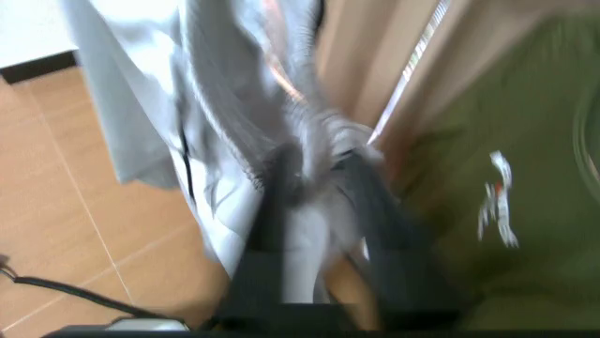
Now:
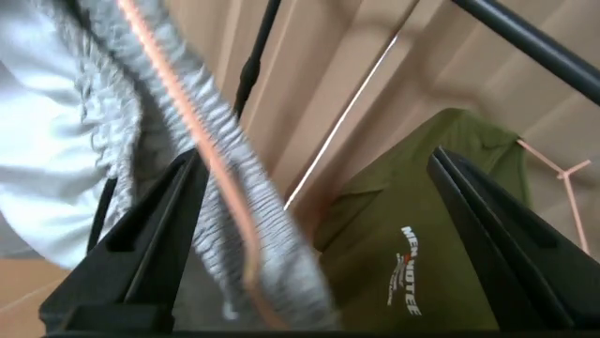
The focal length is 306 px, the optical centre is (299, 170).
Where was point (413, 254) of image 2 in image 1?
[506, 182]
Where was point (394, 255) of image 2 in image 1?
[482, 187]
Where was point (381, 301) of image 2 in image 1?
[470, 238]
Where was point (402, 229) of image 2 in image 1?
[491, 155]
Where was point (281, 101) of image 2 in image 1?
[352, 50]
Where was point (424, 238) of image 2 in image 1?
[519, 163]
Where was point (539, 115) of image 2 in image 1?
out of view
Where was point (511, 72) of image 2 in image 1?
out of view
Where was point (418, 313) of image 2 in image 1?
[513, 242]
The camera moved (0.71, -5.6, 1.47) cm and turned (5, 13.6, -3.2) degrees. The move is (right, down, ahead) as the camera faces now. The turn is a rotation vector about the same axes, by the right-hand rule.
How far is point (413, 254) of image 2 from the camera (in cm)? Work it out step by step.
Match in image 1: (506, 182)
Lens distortion: small
With the camera's turn undone = (506, 182) rotated by (-5, -13.6, 3.2) degrees = (413, 214)
Disparity in y = 214 − 254 = -40 px
Pixels from centre = 214 − 170 = 44 px
Depth = (focal length × move down − pixels from centre × move ahead) ÷ disparity = (306 × (-5.6) − 44 × 1.47) ÷ (-40) = (-1713.6 − 64.68) ÷ (-40) = -1778.28 ÷ (-40) = 44.5 cm
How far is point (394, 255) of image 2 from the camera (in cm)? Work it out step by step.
Match in image 1: (482, 187)
Lens distortion: small
With the camera's turn undone = (482, 187) rotated by (-5, -13.6, 3.2) degrees = (394, 218)
Disparity in y = 218 − 255 = -37 px
Pixels from centre = 218 − 170 = 48 px
Depth = (focal length × move down − pixels from centre × move ahead) ÷ disparity = (306 × (-5.6) − 48 × 1.47) ÷ (-37) = (-1713.6 − 70.56) ÷ (-37) = -1784.16 ÷ (-37) = 48.2 cm
